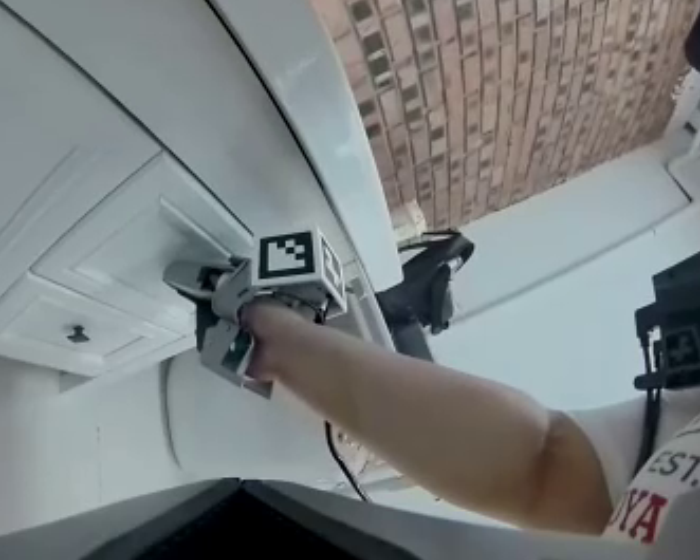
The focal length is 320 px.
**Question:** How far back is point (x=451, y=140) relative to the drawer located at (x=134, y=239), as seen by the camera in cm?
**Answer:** 86.2 cm

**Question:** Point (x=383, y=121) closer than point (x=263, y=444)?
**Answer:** no

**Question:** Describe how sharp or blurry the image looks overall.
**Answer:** Somewhat soft and blurry

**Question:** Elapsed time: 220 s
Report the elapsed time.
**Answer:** The elapsed time is 220 s.

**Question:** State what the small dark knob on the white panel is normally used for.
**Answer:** Pulling it open

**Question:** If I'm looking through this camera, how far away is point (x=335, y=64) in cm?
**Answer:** 21.9 cm

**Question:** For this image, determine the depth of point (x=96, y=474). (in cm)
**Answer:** 50.3 cm

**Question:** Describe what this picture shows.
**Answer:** A person's bare arm reaches out with a hand-held device bearing a black-and-white square marker, next to white cabinetry and a brick-patterned surface.

